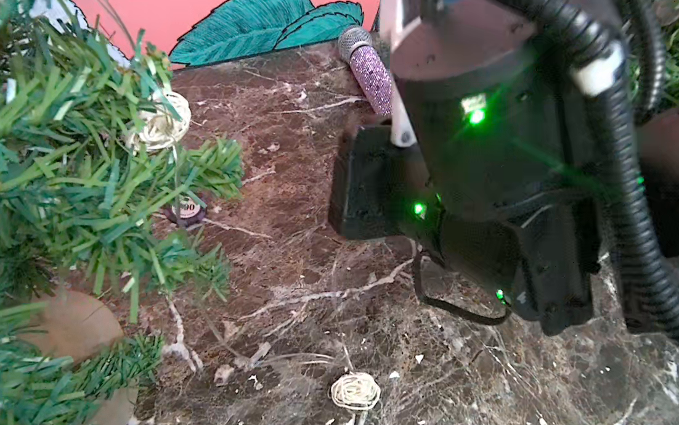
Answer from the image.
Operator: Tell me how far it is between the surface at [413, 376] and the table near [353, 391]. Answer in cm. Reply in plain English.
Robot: Measured in 3D, the distance from the surface at [413, 376] to the table near [353, 391] is 5.4 cm.
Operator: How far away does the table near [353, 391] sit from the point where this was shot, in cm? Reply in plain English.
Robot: The photo places the table near [353, 391] at a depth of 32.3 cm.
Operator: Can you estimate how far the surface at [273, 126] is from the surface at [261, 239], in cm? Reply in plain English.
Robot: As the crow flies, the surface at [261, 239] to the surface at [273, 126] is 16.7 cm.
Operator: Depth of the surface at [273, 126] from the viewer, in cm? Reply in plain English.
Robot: From where the picture was taken, the surface at [273, 126] is about 52.1 cm away.
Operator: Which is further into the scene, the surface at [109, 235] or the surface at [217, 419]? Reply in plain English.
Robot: When the surface at [109, 235] and the surface at [217, 419] are compared by camera distance, the farther is the surface at [217, 419].
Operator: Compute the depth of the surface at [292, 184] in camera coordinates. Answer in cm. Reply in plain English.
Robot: From the lens, the surface at [292, 184] is about 46.4 cm away.
